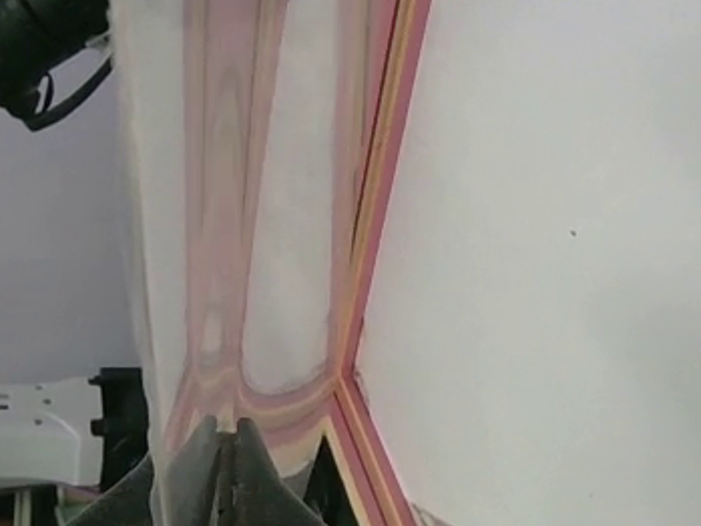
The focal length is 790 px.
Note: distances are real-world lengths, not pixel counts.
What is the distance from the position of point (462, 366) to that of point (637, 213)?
0.121 meters

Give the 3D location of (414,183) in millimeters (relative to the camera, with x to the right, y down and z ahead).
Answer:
(28, -36, 372)

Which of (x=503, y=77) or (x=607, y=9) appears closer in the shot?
(x=607, y=9)

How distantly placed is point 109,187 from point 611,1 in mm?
605

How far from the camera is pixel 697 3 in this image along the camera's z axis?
207 millimetres

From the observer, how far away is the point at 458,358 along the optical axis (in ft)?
1.098

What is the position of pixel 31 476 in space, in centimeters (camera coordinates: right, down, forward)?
(-22.0, 14.7, 51.1)

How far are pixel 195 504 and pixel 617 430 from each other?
0.172 meters

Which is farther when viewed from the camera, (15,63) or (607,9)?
(15,63)

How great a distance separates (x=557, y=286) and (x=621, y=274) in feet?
0.106

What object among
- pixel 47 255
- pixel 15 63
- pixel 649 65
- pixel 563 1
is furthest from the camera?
pixel 47 255

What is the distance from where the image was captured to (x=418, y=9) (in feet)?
1.153

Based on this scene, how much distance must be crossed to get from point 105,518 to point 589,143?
20.0 centimetres

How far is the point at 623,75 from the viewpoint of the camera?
234mm

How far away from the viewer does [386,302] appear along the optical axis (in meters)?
0.412

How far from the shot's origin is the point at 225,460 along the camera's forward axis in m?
0.113

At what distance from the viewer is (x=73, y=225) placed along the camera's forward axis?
767 mm

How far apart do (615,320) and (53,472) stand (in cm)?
41.4

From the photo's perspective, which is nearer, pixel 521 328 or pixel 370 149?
pixel 521 328

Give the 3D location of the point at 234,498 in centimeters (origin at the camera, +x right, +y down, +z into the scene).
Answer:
(-1.5, 3.0, 9.7)

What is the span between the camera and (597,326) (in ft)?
0.807

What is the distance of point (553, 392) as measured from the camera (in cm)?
26.8

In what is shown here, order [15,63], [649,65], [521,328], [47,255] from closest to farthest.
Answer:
[649,65], [521,328], [15,63], [47,255]
